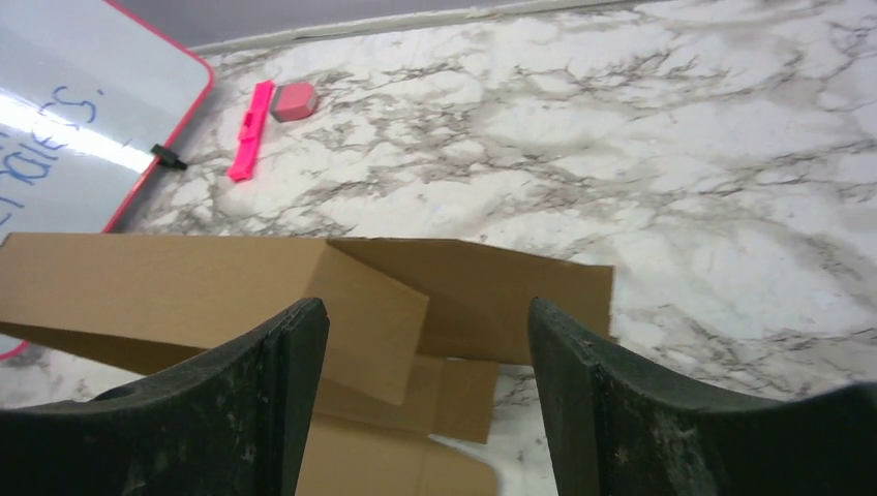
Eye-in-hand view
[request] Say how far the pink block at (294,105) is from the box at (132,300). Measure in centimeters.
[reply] 36.2
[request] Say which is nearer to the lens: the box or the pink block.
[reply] box
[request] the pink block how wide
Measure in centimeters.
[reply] 5.8
